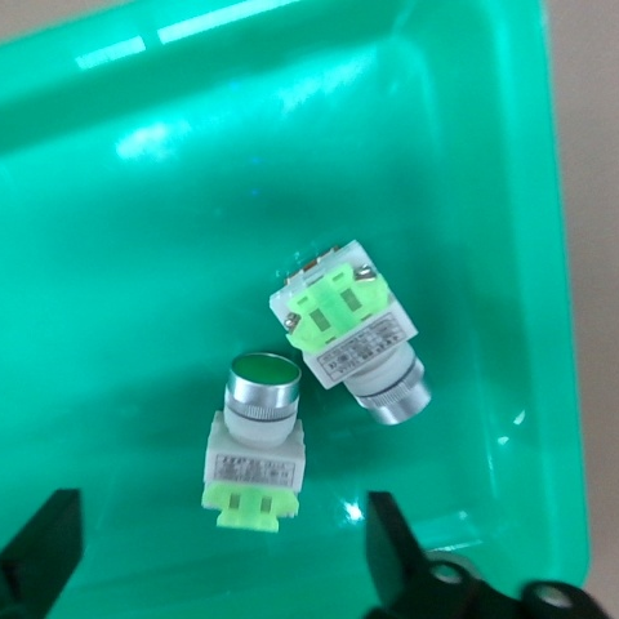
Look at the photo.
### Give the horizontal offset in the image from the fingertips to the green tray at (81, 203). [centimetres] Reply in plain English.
It comes to 5.3 cm to the left.

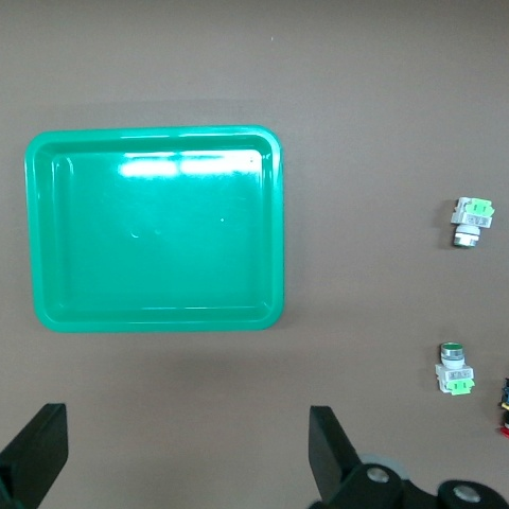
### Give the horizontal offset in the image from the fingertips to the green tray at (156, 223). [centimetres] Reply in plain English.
It comes to 7.1 cm to the left.

